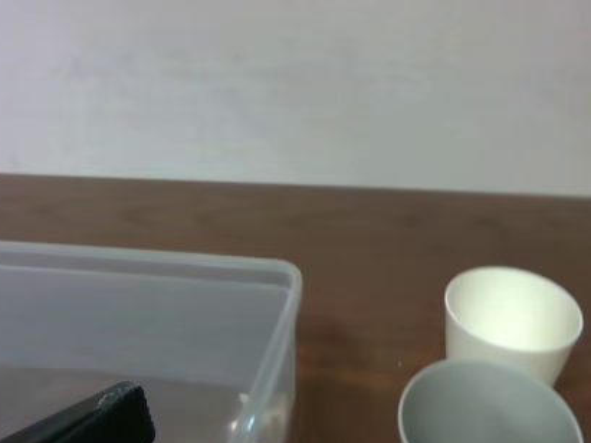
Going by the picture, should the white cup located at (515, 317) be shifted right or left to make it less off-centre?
left
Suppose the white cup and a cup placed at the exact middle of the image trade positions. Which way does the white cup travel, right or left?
left
